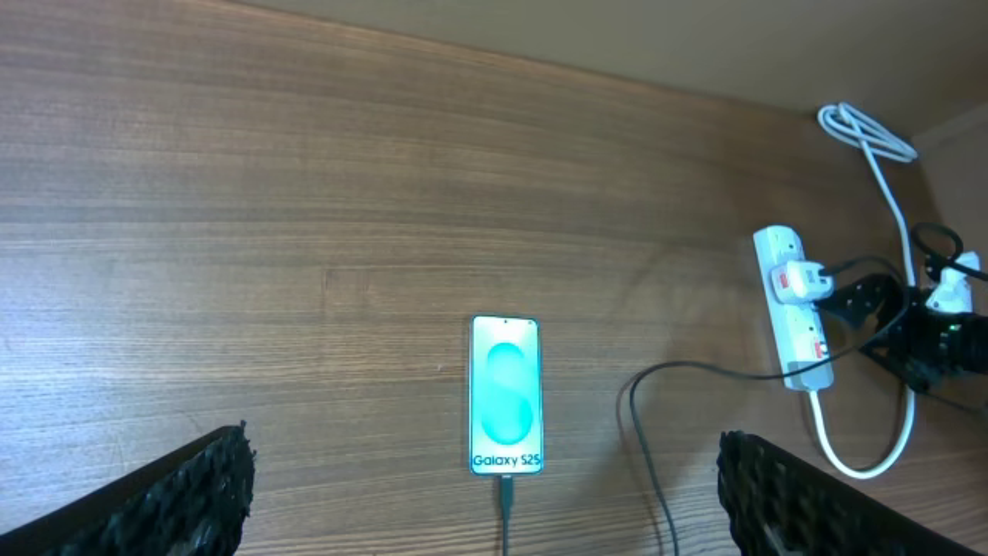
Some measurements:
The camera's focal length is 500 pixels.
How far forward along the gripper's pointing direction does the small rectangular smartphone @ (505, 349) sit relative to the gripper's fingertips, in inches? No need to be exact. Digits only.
13

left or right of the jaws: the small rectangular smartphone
right

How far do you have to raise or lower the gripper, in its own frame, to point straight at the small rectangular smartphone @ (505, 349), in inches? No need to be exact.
down by 8

